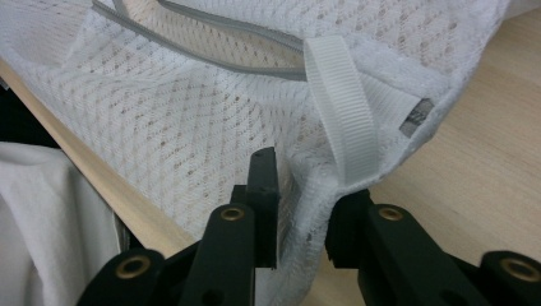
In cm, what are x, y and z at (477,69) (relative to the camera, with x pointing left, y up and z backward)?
(-10.9, 4.4, -14.3)

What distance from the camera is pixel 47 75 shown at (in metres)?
0.183

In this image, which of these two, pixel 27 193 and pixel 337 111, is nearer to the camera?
pixel 337 111

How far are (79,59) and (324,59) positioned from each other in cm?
20.0

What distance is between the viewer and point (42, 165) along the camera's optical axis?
0.195 metres

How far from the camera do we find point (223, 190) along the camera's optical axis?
15.5 centimetres

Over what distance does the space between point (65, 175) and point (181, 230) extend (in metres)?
0.111

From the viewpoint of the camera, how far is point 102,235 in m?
0.202

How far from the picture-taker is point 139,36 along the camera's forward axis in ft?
0.689

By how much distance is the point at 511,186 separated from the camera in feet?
0.408

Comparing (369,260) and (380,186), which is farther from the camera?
(380,186)

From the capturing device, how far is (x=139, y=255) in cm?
6.0

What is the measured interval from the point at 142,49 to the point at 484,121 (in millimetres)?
223

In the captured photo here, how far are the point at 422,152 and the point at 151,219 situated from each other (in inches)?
5.93

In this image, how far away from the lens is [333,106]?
8.0cm

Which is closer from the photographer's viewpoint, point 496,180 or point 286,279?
point 286,279

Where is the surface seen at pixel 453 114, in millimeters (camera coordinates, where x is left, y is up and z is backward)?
(-93, 20, -139)
